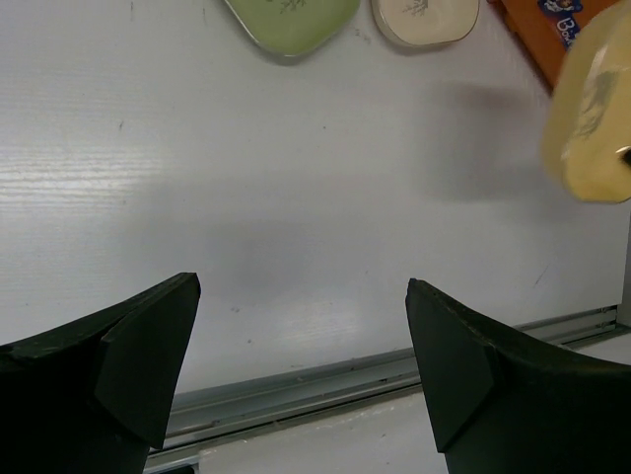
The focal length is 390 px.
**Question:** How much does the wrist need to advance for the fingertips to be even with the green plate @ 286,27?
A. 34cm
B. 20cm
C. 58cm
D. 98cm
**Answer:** A

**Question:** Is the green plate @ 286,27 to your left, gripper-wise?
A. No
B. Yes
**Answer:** B

